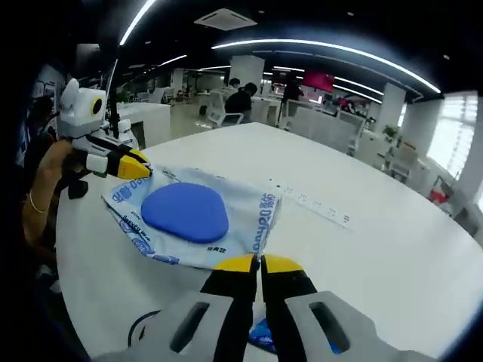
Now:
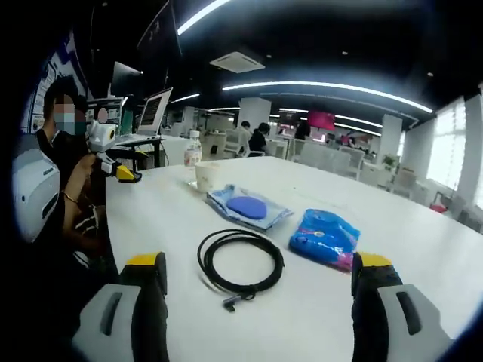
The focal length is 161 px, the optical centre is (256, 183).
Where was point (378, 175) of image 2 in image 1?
[378, 145]
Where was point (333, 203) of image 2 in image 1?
[331, 212]
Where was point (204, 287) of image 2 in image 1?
out of view
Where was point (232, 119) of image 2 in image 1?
[222, 77]
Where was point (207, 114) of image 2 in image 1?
[197, 74]
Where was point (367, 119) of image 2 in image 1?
[368, 84]
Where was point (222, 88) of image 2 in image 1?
[210, 47]
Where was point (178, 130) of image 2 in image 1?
[160, 94]
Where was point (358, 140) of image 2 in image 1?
[356, 104]
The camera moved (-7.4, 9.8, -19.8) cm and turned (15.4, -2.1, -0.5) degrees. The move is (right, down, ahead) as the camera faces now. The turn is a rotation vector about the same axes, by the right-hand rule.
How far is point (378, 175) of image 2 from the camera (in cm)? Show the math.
Match in image 1: (378, 145)
Lens distortion: too large to triangulate
Depth ~ 247.2 cm
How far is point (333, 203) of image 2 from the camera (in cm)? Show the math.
Match in image 1: (331, 212)
Lens distortion: too large to triangulate
Depth ~ 52.6 cm
